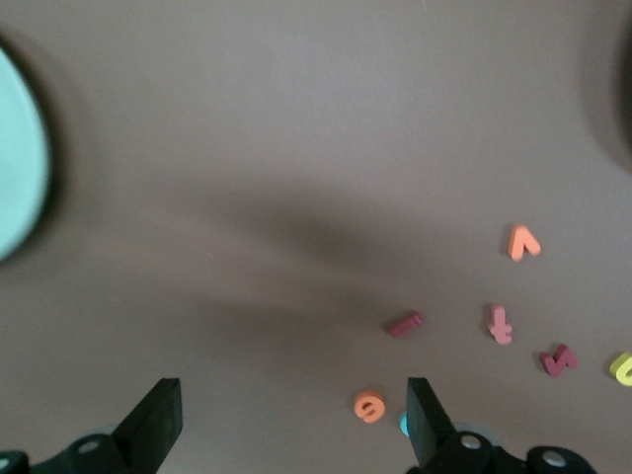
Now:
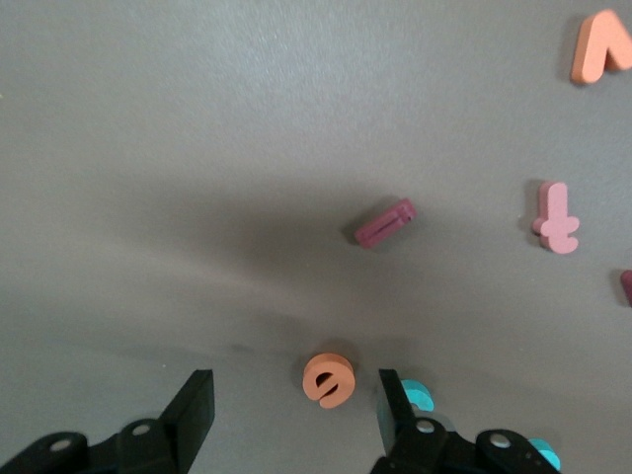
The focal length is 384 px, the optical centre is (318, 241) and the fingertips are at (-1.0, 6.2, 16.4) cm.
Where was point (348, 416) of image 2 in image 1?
[380, 428]
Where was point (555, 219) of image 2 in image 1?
[498, 325]
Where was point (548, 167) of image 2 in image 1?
[494, 297]
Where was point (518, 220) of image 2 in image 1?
[478, 323]
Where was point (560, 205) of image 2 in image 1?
[501, 319]
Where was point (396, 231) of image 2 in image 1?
[412, 329]
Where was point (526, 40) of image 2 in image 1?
[483, 234]
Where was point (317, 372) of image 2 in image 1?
[363, 401]
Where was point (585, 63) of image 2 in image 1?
[513, 248]
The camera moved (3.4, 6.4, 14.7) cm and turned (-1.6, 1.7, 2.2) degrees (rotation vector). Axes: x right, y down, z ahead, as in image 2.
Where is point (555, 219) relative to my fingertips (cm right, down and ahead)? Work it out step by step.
Same point in image 1: (498, 325)
Lens distortion: small
Corrected for the turn = (498, 325) rotated by (1.6, -1.7, -2.2) degrees = (486, 306)
Shift in y = 306 − 219 = 87 px
Pixels from centre = 306 − 241 = 65 px
Depth = (focal length × move down − pixels from centre × move ahead) ÷ shift = (384 × 6.4 − 65 × 14.7) ÷ 87 = (2457.6 − 955.5) ÷ 87 = 1502.1 ÷ 87 = 17.3 cm
Right of the camera = (x − centre x) × depth ÷ focal length = (555 − 318) × 17.3 ÷ 384 = 10.7 cm
Down from the camera = (y − centre y) × depth ÷ focal length = (219 − 241) × 17.3 ÷ 384 = -1.0 cm
From the fingertips = (right, down, depth) − fingertips = (10.7, -1.0, 17.3) − (-1.0, 6.2, 16.4) = (11.7, -7.2, 0.9) cm
Would the fingertips close on that exact spot? no
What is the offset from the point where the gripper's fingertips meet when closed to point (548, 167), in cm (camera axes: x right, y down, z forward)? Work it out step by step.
Same point in image 1: (494, 297)
Lens distortion: small
Corrected for the turn = (494, 297) rotated by (1.6, -1.7, -2.2) degrees = (482, 279)
Shift in y = 279 − 167 = 112 px
Pixels from centre = 279 − 241 = 38 px
Depth = (focal length × move down − pixels from centre × move ahead) ÷ shift = (384 × 6.4 − 38 × 14.7) ÷ 112 = (2457.6 − 558.6) ÷ 112 = 1899 ÷ 112 = 17.0 cm
Right of the camera = (x − centre x) × depth ÷ focal length = (548 − 318) × 17.0 ÷ 384 = 10.2 cm
Down from the camera = (y − centre y) × depth ÷ focal length = (167 − 241) × 17.0 ÷ 384 = -3.3 cm
From the fingertips = (right, down, depth) − fingertips = (10.2, -3.3, 17.0) − (-1.0, 6.2, 16.4) = (11.2, -9.5, 0.6) cm
Would the fingertips close on that exact spot? no
